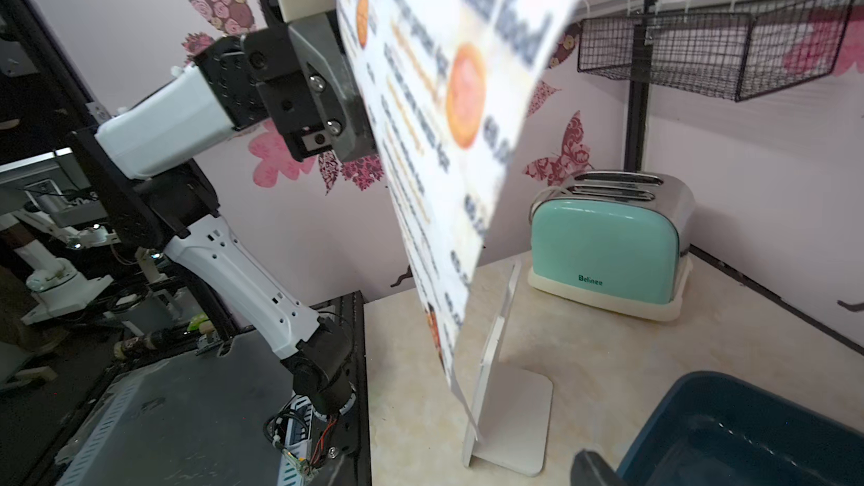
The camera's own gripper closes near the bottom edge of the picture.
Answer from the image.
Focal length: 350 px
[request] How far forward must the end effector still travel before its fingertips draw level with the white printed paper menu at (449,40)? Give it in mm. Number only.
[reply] 8
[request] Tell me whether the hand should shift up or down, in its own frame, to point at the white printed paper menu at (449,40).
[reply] up
